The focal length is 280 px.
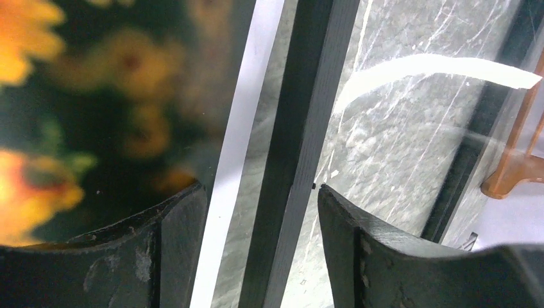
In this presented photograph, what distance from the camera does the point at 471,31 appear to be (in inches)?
10.74

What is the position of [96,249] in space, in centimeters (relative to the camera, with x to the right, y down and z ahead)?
(-3.8, 2.1, 6.0)

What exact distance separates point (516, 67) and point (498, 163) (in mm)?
188

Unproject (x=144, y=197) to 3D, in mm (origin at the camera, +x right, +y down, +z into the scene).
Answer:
(-61, 20, 132)

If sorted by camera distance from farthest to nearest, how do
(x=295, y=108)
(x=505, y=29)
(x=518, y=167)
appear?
(x=518, y=167) → (x=505, y=29) → (x=295, y=108)

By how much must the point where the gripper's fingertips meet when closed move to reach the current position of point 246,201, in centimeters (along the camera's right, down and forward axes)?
(-1.0, 1.1, 2.7)

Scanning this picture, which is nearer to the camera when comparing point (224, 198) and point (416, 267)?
point (416, 267)

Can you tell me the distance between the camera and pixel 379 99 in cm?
22.3

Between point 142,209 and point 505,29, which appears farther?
point 505,29

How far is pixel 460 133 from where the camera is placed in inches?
14.17

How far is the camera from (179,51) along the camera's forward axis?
0.117 meters

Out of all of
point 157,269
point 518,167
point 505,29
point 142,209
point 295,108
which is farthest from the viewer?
point 518,167

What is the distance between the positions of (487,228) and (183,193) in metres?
0.824

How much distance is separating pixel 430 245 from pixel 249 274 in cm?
15.5

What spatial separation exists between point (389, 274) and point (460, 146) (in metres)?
0.392

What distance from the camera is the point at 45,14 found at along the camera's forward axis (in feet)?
0.291

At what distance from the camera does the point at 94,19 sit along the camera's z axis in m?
0.096

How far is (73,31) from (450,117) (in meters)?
0.360

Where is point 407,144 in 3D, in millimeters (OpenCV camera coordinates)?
(138, -11, 281)

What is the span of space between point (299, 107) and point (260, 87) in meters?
0.024

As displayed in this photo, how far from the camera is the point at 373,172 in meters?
0.262

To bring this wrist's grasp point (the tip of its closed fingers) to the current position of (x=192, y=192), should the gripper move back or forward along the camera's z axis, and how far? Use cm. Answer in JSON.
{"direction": "back", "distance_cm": 2.2}

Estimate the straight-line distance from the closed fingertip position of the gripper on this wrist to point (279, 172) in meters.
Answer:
0.024

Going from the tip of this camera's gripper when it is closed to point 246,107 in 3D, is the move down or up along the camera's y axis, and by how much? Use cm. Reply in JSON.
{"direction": "up", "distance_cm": 4.3}

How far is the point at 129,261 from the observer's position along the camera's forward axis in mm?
71

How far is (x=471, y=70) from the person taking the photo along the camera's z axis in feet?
1.009

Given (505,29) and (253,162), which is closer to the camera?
(253,162)
